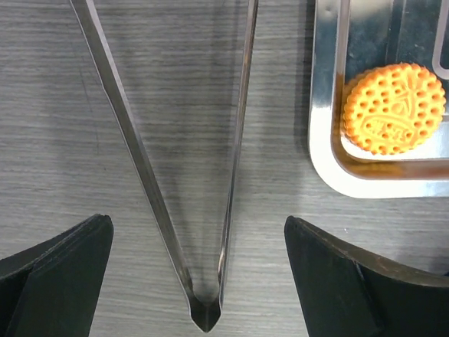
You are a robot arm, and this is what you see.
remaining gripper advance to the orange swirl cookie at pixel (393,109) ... 4.6 centimeters
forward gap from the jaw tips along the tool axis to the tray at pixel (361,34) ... 7.7 centimeters
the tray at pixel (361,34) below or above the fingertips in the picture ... above
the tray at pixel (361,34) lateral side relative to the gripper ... right
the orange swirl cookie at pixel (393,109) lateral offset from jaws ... right 10.1 centimeters
